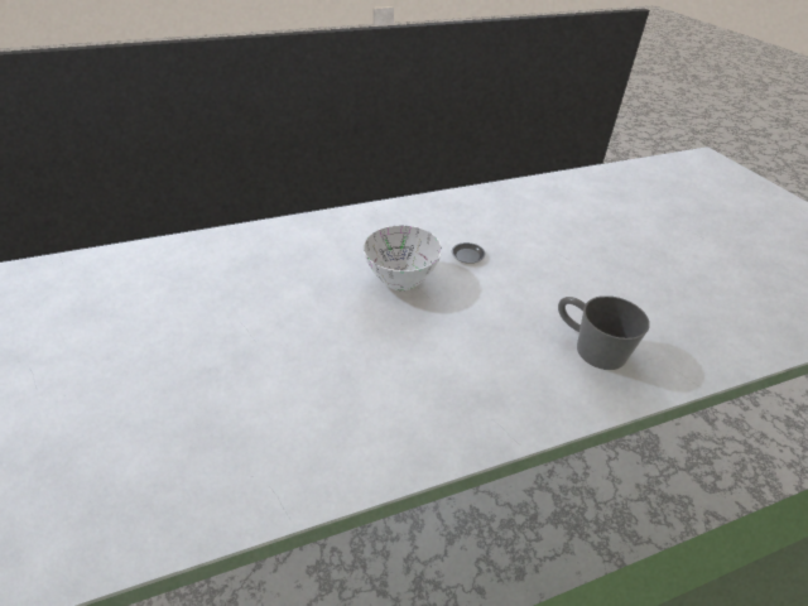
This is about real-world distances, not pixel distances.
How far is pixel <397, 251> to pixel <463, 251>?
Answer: about 11.2 centimetres
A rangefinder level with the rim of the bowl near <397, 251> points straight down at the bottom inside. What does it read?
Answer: about 5.6 centimetres
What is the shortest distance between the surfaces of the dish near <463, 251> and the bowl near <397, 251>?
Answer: about 5.3 centimetres
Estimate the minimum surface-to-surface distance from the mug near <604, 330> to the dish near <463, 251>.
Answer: about 15.4 centimetres
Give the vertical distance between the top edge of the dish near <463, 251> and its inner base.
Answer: about 0.6 centimetres
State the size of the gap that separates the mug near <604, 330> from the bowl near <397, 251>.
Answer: about 16.8 centimetres
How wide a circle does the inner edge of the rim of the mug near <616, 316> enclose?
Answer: about 7.2 centimetres
